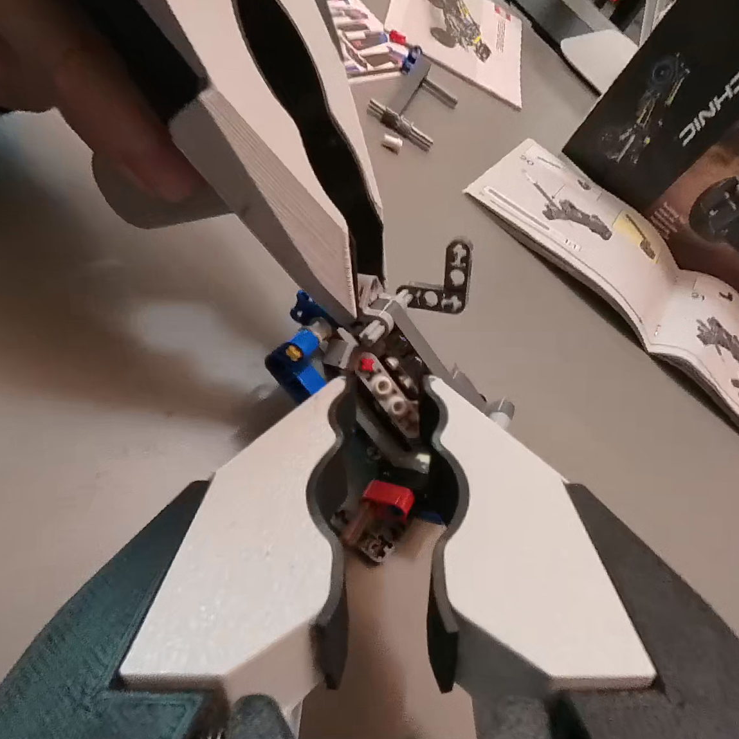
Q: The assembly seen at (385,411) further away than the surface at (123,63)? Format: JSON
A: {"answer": true}
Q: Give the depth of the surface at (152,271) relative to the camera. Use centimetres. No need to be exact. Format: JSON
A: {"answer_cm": 19}
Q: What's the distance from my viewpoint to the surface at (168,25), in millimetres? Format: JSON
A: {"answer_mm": 106}
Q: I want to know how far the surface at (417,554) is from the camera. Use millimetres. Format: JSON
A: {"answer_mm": 167}
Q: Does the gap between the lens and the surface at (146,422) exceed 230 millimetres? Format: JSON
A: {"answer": false}
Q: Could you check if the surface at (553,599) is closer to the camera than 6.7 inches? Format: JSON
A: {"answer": true}
